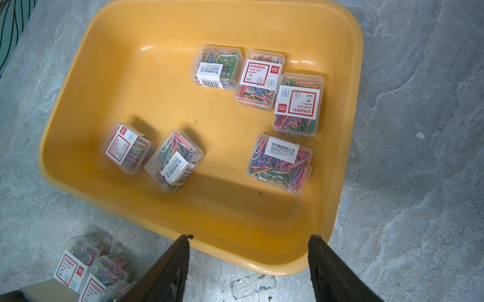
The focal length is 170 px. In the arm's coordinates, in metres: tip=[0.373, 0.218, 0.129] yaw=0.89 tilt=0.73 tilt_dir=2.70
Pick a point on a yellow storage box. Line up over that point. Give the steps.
Yellow storage box: at (146, 86)
Where the gripper would land: (266, 217)
Gap right in the image ≈ -0.196 m
Gap up in the image ≈ 0.188 m
Image right, in the arm's axes = (cos(yaw), sin(yaw)) = (cos(0.89), sin(0.89)) = (0.629, 0.777)
Image up, in the arm's axes = (-sin(yaw), cos(yaw)) = (-0.777, 0.629)
Move = gap right × image right + gap up × image up = -0.196 × (0.629, 0.777) + 0.188 × (-0.777, 0.629) = (-0.269, -0.034) m
Goal = tip + move = (0.373, 0.218) + (-0.269, -0.034) = (0.104, 0.184) m
Distance to move = √((-0.269)² + (-0.034)²) = 0.271 m
Already lined up (within 0.02 m)? 0.271 ≥ 0.02, so no
